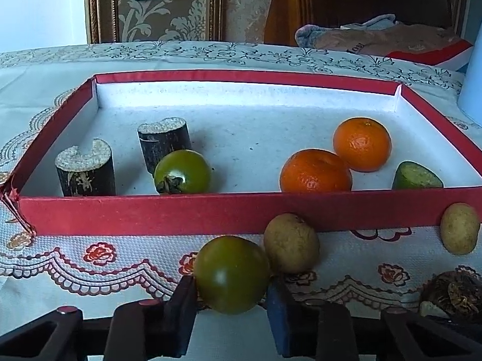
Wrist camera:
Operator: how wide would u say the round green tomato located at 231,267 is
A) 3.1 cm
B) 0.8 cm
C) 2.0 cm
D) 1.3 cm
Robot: A) 3.1 cm
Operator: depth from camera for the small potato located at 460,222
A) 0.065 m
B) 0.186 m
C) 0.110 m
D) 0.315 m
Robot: B) 0.186 m
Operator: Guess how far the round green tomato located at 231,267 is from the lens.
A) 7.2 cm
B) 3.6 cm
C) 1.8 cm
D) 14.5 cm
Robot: D) 14.5 cm
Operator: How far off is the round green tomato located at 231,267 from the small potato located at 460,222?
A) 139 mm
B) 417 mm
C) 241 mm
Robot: A) 139 mm
